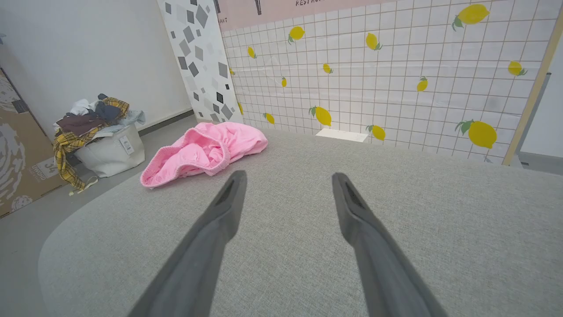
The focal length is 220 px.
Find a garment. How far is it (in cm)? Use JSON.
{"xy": [207, 152], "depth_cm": 41.8}
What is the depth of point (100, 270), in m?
0.273
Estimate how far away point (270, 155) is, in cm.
42.9
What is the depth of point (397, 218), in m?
0.251
